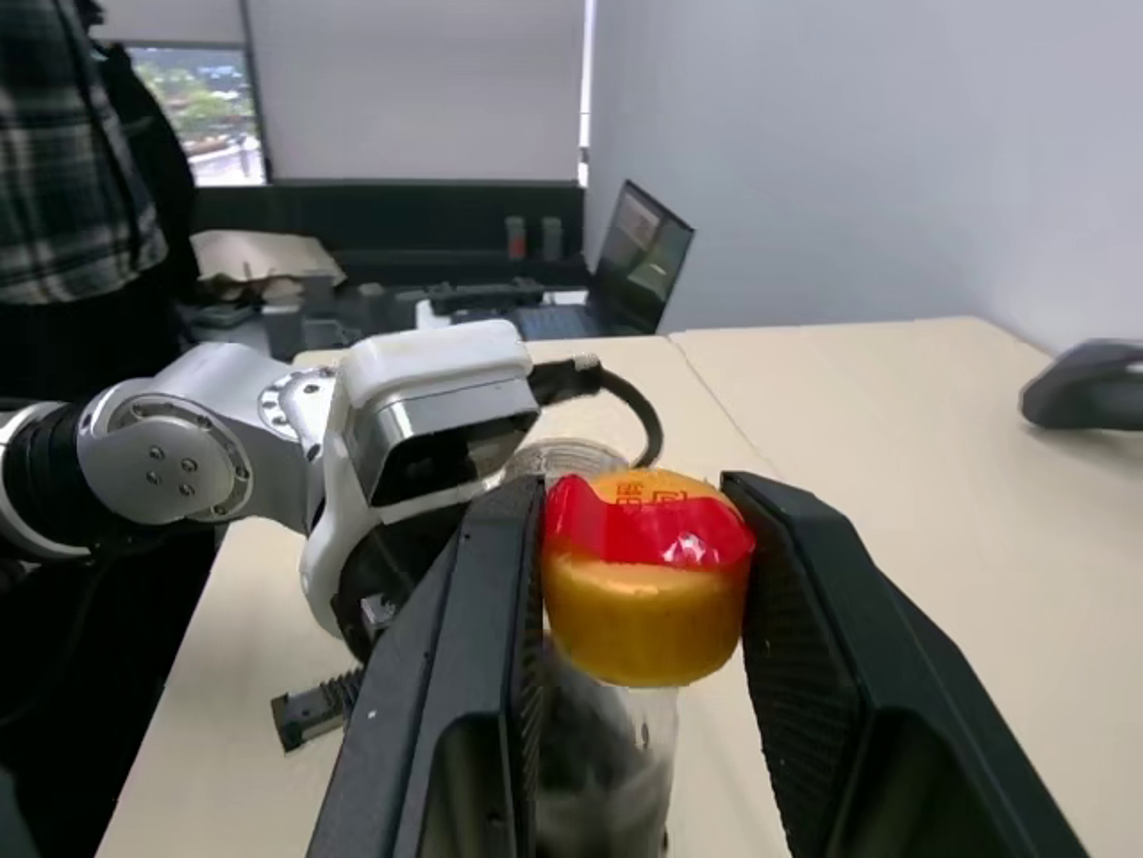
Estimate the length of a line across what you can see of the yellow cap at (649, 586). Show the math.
Actual span ≈ 2.8 cm
Opposite edges: (649, 471), (649, 685)
Span in the image = 685 − 471 = 214 px
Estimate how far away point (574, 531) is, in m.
0.087
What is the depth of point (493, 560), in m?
0.075
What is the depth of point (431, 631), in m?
0.067
